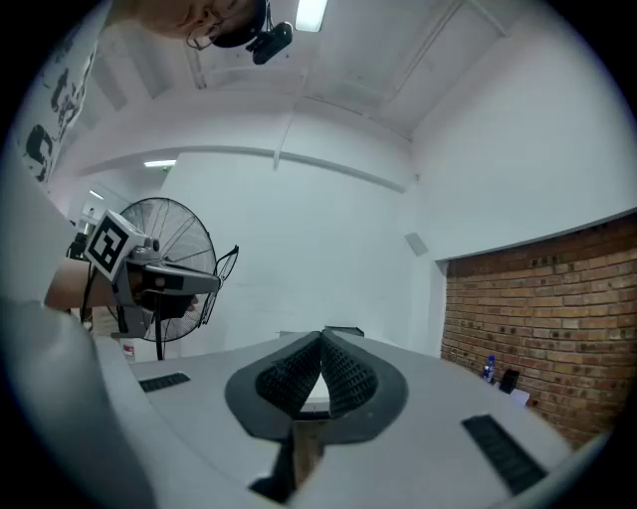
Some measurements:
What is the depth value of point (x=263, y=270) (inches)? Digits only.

41.3

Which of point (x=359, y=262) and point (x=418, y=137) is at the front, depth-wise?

point (x=359, y=262)

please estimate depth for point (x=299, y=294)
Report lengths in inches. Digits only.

42.0

